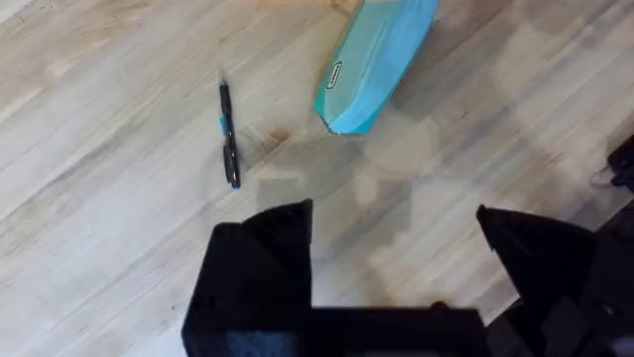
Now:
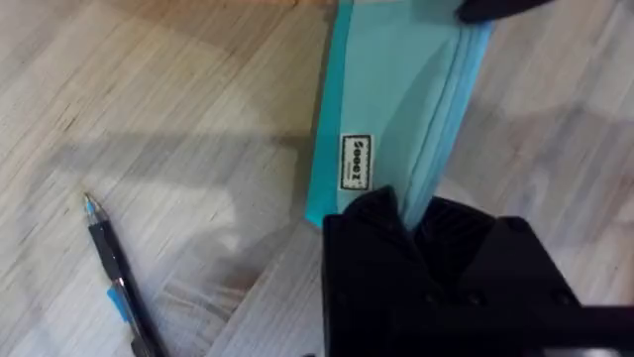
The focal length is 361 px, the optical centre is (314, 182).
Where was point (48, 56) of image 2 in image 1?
[222, 4]
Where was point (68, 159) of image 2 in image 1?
[219, 54]
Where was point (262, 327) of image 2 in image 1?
[284, 162]
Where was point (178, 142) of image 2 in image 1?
[268, 58]
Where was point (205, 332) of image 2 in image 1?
[256, 155]
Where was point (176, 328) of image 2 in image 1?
[244, 147]
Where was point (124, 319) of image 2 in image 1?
[223, 134]
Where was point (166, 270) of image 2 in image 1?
[247, 118]
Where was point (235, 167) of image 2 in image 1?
[292, 78]
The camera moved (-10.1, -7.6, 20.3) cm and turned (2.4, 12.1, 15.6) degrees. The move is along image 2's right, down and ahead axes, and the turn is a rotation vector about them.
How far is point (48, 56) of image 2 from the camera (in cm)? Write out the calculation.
Same point in image 1: (222, 4)
Lens distortion: small
With the camera's turn undone = (222, 4) rotated by (-2.4, -12.1, -15.6) degrees = (91, 51)
Parallax in x = 91 - 48 = 43 px
Pixels from centre = 91 - 314 = -223 px
Depth = (focal length · move right - pixels from centre · move ahead) / parallax = (361 · (-10.1) - (-223) · 20.3) / 43 = (-3646.1 - (-4526.9)) / 43 = 880.8 / 43 = 20.5 cm
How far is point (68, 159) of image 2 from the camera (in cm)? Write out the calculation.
Same point in image 1: (219, 54)
Lens distortion: small
With the camera's turn undone = (219, 54) rotated by (-2.4, -12.1, -15.6) degrees = (101, 103)
Parallax in y = 103 - 159 = -56 px
Pixels from centre = 103 - 182 = -79 px
Depth = (focal length · move down - pixels from centre · move ahead) / parallax = (361 · (-7.6) - (-79) · 20.3) / (-56) = (-2743.6 - (-1603.7)) / (-56) = -1139.9 / (-56) = 20.4 cm
